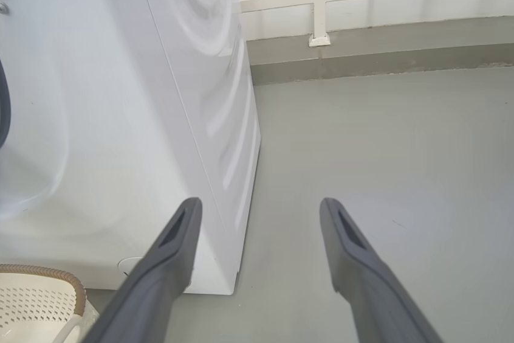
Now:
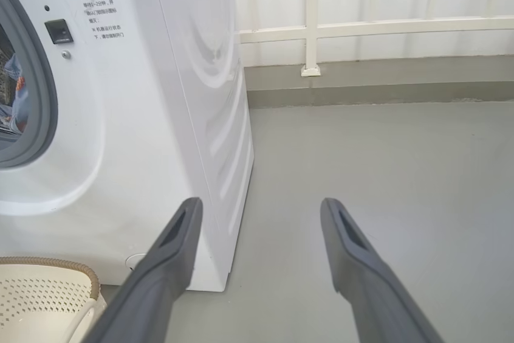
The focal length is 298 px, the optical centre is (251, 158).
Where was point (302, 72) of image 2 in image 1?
[310, 42]
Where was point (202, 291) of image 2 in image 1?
[207, 294]
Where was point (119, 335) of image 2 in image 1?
on the gripper
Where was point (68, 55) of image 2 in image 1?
[5, 9]
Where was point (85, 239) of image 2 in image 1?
[68, 242]
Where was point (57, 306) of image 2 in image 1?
[47, 315]
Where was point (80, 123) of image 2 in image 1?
[37, 103]
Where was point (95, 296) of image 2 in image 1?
[80, 311]
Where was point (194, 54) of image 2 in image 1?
[178, 6]
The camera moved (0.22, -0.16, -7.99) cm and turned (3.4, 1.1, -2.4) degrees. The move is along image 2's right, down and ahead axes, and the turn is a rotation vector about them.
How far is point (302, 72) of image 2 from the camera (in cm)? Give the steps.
Same point in image 1: (310, 42)
Lens distortion: small
Corrected for the turn = (310, 42) rotated by (-3.4, -1.1, 2.4) degrees = (307, 65)
Disparity in y = 65 - 72 = -7 px, too small to triangulate
Depth by eye: about 103.4 cm
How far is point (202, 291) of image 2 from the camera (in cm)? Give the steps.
Same point in image 1: (207, 294)
Lens distortion: small
Corrected for the turn = (207, 294) rotated by (-3.4, -1.1, 2.4) degrees = (194, 314)
Disparity in y = 314 - 291 = 23 px
Pixels from centre = 314 - 158 = 156 px
Depth = (focal length * move down - pixels from centre * move ahead) / disparity = (298 * (-0.16) - 156 * (-7.99)) / 23 = (-47.68 - (-1246.44)) / 23 = 1198.76 / 23 = 52.1 cm
